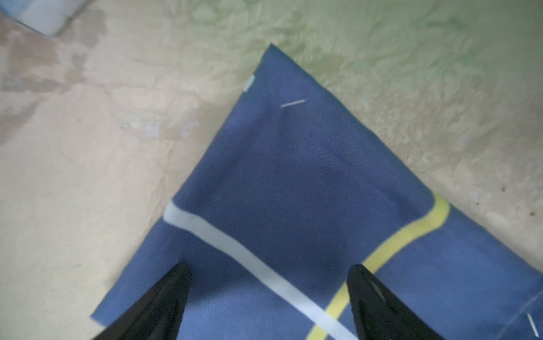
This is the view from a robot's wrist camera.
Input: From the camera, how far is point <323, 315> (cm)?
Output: Maybe 11cm.
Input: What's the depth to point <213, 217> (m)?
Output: Around 0.11m.
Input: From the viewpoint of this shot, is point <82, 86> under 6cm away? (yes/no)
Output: no
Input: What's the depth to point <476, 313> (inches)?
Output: I'd say 4in.
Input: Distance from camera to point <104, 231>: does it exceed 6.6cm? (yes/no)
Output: yes
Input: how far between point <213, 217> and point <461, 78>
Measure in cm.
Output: My estimate is 15cm.
